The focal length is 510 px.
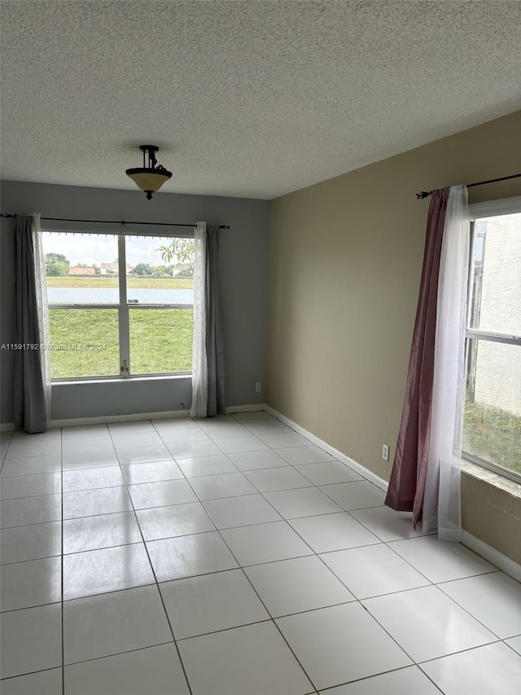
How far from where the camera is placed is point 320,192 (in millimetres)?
4465

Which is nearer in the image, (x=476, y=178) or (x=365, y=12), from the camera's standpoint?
(x=365, y=12)

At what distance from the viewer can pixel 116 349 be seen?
5.29 meters

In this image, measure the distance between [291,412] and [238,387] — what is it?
2.64 feet

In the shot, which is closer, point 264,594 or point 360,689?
point 360,689

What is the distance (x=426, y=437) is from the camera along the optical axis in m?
3.02

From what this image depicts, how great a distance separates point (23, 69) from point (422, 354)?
8.10 ft

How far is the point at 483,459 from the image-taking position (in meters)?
2.93

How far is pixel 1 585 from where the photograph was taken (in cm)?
245

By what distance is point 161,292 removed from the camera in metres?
5.39

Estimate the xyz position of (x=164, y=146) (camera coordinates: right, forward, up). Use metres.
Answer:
(-0.63, 3.30, 1.31)

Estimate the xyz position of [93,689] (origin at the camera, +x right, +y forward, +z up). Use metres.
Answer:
(-0.61, 1.85, -1.24)

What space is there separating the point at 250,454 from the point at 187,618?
85.0 inches

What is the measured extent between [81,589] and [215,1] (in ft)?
8.21

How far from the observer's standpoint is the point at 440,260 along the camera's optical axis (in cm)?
290

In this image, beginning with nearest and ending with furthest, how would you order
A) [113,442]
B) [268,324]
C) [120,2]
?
[120,2] → [113,442] → [268,324]

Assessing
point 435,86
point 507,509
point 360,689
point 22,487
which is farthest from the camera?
point 22,487

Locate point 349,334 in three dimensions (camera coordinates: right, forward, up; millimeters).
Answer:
(714, 4066, 104)

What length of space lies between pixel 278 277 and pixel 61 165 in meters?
2.36

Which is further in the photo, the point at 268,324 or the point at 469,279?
the point at 268,324

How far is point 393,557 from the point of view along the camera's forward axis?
2760 millimetres

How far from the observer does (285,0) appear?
1.55 metres

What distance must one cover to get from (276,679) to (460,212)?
2.40 m
